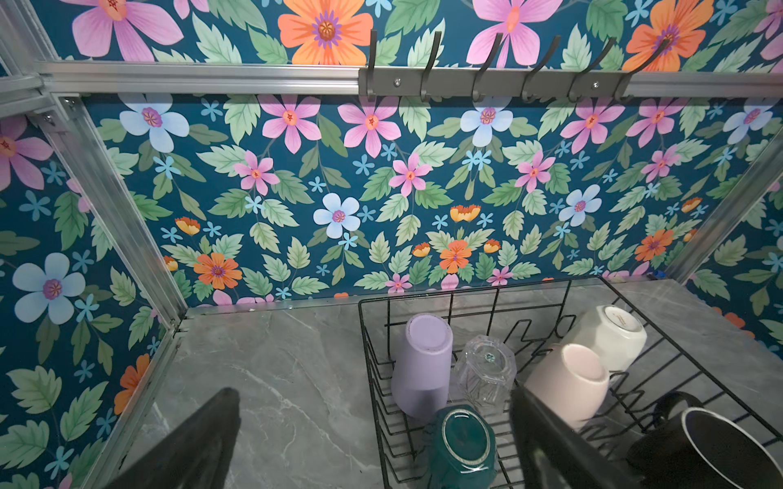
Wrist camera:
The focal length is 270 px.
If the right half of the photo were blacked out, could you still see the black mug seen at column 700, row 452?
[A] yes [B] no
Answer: [B]
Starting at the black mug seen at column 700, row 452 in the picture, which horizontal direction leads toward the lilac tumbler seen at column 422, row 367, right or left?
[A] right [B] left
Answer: [B]
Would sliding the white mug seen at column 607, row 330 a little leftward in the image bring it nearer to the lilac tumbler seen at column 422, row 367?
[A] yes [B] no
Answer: [A]
